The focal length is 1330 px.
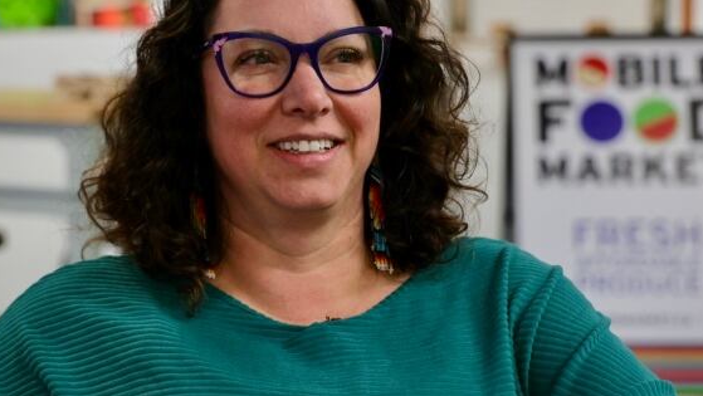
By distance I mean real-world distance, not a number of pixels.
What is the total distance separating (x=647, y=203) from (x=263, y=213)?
2174 mm

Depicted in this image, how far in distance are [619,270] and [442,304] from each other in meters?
2.12

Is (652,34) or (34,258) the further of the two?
(34,258)

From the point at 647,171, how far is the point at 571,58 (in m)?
0.36

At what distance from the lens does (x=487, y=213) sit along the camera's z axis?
4.80m

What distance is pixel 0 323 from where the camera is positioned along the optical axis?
4.73ft

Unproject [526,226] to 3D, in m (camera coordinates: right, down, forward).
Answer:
(0.46, 0.08, 3.49)

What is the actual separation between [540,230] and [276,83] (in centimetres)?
218

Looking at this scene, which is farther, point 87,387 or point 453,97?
point 453,97

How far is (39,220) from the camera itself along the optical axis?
5.27m

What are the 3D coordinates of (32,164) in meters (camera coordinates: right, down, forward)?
(-1.30, -0.14, 5.37)

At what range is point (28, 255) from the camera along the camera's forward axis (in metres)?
5.35

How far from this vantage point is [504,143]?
142 inches

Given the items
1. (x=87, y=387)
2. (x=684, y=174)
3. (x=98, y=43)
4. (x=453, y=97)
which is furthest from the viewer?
(x=98, y=43)

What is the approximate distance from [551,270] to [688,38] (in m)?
2.18

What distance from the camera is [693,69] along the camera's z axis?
3.49 metres

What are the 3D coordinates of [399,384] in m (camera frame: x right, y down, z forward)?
(0.05, 0.19, 1.35)

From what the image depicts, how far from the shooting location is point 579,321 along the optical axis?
141 centimetres

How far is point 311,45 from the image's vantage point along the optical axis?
4.54 feet

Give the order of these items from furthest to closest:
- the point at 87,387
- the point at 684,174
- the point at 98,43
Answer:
the point at 98,43
the point at 684,174
the point at 87,387

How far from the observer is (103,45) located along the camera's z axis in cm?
531

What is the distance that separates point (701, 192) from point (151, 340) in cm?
240

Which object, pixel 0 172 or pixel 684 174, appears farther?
pixel 0 172
